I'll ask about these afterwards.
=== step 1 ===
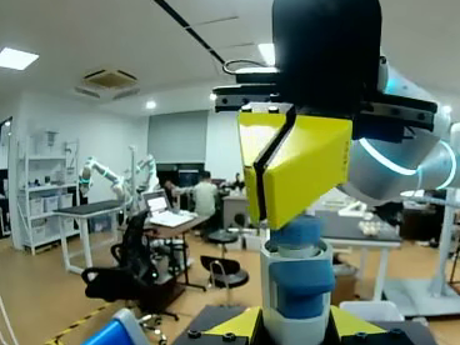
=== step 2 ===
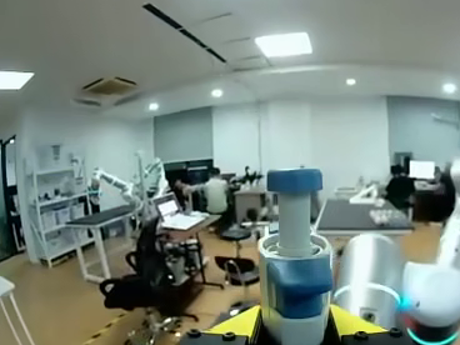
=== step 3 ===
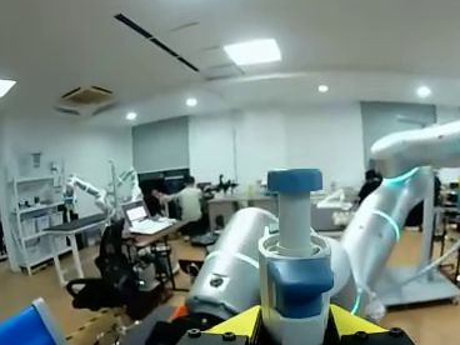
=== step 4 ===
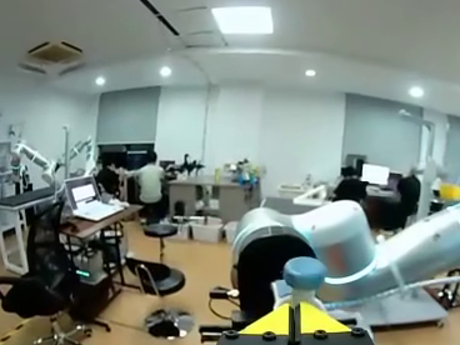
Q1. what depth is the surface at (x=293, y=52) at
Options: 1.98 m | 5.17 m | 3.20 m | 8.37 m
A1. 3.20 m

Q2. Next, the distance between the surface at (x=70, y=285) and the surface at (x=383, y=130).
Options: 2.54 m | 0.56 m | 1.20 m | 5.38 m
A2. 5.38 m

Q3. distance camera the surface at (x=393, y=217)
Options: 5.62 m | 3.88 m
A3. 3.88 m

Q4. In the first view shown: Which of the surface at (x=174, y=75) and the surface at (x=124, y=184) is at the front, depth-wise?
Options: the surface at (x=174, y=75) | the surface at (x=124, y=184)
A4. the surface at (x=124, y=184)

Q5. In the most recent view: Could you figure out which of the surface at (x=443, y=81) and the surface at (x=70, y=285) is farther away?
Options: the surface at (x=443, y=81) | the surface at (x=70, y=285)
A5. the surface at (x=443, y=81)

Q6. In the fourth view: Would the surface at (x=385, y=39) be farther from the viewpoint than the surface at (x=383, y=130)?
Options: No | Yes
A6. No

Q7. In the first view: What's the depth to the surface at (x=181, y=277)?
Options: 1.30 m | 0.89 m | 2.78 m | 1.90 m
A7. 2.78 m

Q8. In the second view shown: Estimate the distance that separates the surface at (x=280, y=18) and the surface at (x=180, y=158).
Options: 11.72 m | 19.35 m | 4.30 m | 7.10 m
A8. 4.30 m

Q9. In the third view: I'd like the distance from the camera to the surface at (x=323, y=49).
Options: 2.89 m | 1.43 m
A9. 2.89 m

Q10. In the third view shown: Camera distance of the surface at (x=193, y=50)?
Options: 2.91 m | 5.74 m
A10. 2.91 m

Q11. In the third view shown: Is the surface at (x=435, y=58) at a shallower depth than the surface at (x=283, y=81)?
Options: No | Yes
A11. Yes

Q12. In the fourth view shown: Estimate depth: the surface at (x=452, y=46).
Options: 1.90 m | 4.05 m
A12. 1.90 m

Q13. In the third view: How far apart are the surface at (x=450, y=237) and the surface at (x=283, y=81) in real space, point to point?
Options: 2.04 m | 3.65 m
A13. 3.65 m

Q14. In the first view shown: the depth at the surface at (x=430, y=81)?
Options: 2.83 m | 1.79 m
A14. 2.83 m

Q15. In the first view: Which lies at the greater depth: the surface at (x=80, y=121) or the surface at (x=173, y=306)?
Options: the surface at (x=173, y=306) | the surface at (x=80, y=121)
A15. the surface at (x=80, y=121)

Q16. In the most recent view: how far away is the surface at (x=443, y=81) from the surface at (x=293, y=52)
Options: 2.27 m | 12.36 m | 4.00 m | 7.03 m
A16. 2.27 m

